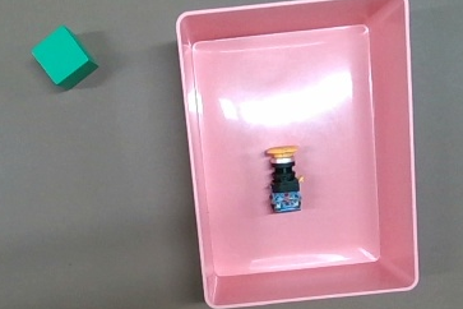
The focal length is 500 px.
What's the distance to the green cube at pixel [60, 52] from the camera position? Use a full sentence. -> The estimated depth of the green cube at pixel [60, 52] from the camera is 56.5 centimetres.
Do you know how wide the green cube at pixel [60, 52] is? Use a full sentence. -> The width across the green cube at pixel [60, 52] works out to 5.0 centimetres.
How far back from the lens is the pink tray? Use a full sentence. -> From where the picture was taken, the pink tray is about 60.8 centimetres away.
